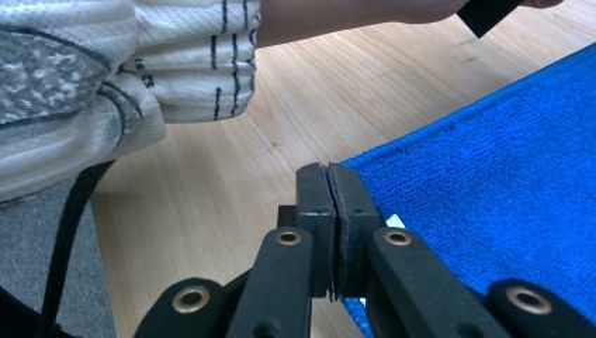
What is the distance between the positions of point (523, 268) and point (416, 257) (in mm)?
128

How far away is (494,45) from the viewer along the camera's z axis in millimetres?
264

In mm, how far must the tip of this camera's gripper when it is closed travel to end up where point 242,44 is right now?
69

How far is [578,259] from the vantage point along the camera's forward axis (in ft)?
0.508

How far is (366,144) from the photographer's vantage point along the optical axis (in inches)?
8.07

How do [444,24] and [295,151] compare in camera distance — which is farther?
[444,24]

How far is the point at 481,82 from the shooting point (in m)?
0.237

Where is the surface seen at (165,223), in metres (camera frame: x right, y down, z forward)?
(-0.077, 0.032, 0.177)

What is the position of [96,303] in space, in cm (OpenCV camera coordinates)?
(-52.9, 35.5, 79.8)

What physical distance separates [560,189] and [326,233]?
0.583 ft

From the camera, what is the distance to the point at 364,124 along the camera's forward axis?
8.51 inches

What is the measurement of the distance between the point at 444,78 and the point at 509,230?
13.0cm

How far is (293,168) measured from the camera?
196 mm

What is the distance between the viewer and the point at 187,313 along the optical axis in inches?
2.06

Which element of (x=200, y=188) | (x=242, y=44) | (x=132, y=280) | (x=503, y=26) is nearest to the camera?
(x=242, y=44)

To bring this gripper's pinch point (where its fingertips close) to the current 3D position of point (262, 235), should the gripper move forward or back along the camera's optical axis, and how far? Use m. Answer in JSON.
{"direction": "forward", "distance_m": 0.058}

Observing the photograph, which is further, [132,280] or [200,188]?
[200,188]

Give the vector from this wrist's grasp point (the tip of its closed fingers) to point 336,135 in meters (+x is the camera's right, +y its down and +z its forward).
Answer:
(0.018, -0.029, 0.098)

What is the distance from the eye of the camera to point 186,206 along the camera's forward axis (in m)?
0.183

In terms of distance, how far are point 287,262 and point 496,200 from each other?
0.159m

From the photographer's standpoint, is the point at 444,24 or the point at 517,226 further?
the point at 444,24

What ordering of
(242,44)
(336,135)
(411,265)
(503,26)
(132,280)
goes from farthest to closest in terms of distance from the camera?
(503,26) → (336,135) → (132,280) → (242,44) → (411,265)

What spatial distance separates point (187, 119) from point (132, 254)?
8.3cm

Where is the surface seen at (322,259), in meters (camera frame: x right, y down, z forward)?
(0.006, 0.023, 0.078)

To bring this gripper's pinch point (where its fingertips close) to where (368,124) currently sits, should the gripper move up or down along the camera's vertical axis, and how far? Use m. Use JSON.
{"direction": "up", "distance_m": 0.038}

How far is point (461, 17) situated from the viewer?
0.188 m

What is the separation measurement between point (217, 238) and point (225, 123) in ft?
0.292
